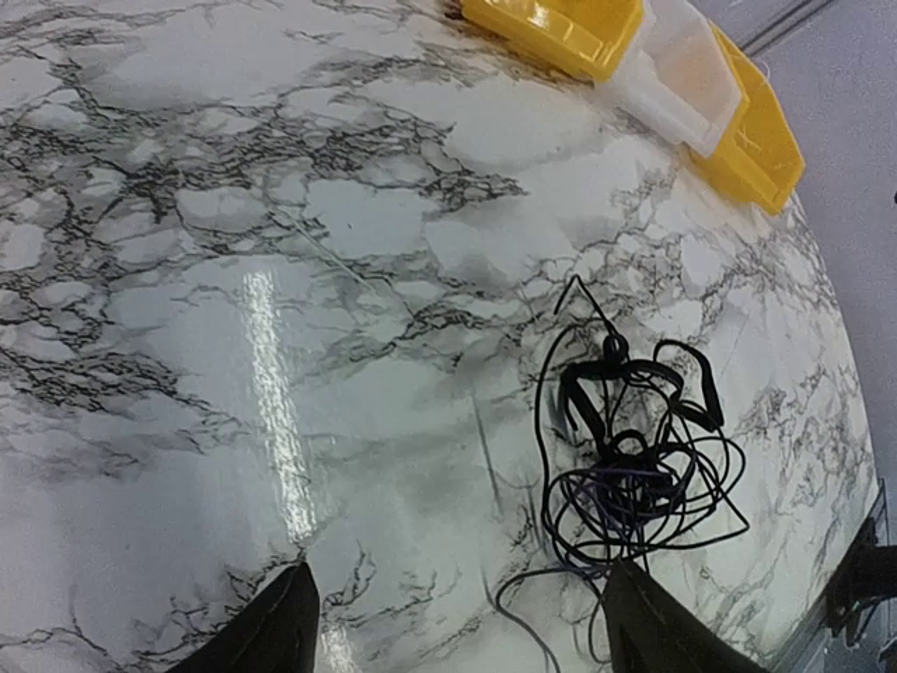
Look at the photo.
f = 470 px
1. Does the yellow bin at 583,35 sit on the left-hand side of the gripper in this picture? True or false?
false
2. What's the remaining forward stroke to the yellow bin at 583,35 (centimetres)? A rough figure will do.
28
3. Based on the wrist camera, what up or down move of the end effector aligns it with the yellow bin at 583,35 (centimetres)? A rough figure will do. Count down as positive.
-17
